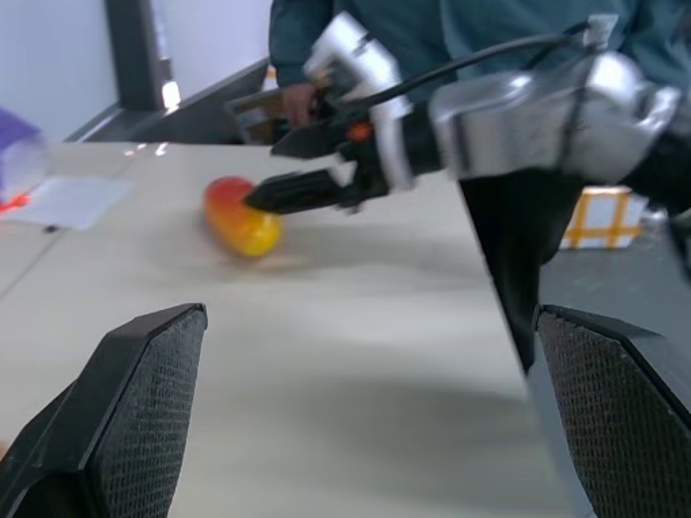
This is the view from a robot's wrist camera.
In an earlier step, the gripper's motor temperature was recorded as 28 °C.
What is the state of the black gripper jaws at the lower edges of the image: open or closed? Open
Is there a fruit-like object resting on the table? Yes, there is.
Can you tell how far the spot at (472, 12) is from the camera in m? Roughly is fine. approximately 0.69 meters
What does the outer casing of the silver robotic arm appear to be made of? It appears to be made of smooth metal.
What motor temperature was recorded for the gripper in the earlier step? 28 °C
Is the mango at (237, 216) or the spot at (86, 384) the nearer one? the spot at (86, 384)
